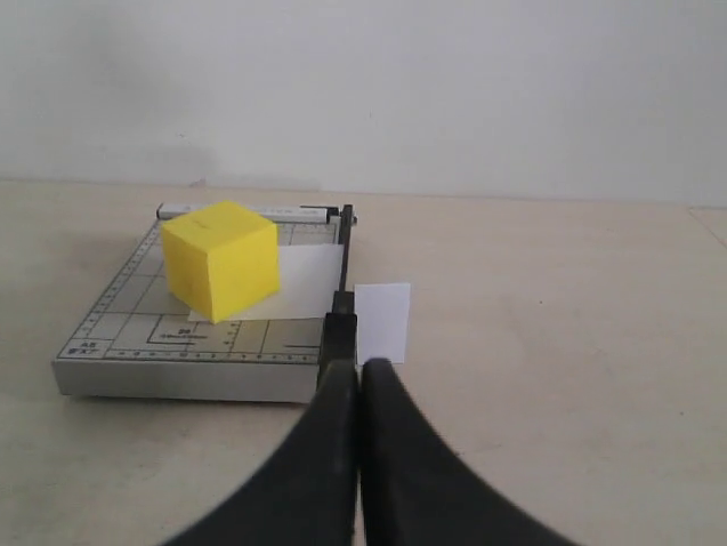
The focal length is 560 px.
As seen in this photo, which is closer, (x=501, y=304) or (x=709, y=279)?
(x=501, y=304)

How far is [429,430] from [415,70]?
22.61 inches

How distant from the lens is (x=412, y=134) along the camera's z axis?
649 mm

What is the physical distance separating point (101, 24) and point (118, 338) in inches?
15.12

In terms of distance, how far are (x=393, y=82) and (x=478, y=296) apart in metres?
0.262

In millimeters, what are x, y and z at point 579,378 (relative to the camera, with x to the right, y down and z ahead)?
(161, 79, 427)

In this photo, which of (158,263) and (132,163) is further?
(132,163)

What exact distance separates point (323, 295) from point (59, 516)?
0.218m

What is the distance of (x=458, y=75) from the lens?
1.997ft

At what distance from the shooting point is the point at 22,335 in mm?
457

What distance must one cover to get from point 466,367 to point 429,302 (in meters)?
0.089

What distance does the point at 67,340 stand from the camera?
1.283 ft

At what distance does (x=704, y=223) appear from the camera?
65.4 centimetres

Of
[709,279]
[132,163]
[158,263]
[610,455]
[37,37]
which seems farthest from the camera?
[132,163]

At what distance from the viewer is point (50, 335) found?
1.500 feet

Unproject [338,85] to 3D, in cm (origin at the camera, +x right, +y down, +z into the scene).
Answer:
(-2.8, -20.9, 62.0)

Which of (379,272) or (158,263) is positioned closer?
(158,263)

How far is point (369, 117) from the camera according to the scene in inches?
25.17

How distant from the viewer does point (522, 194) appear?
0.689 m

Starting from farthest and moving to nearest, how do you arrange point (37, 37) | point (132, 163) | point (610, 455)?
1. point (132, 163)
2. point (37, 37)
3. point (610, 455)

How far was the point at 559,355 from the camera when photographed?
0.449m

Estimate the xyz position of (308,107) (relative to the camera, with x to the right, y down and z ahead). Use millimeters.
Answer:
(-63, -189, 636)

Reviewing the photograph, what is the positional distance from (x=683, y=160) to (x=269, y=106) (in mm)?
481
